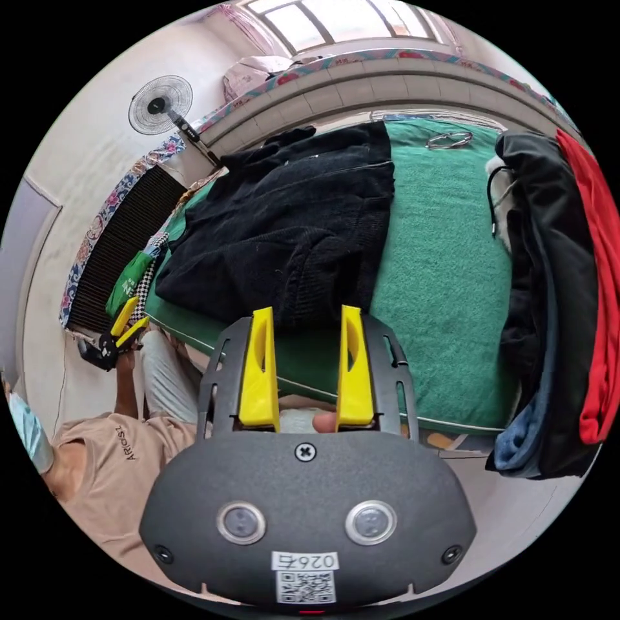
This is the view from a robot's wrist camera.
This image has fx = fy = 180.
> How much greater is the camera distance to pixel <148, 292> than to pixel <279, 251>?
39.4 cm.
> Find the depth of pixel <258, 168>.
43.1 cm.
> what is distance of pixel <460, 282> to the camera
17.1 cm.
> I want to know how far pixel <323, 216> is from the camera.
26.2 cm.
> How far does pixel <258, 168> sit from pixel <232, 227>?
26.3 cm.
> Calculate the distance from pixel <292, 300> to pixel <323, 216>.
15.6 cm.
> Straight-line distance, pixel <460, 282> to pixel <148, 292>?
103.3 cm.
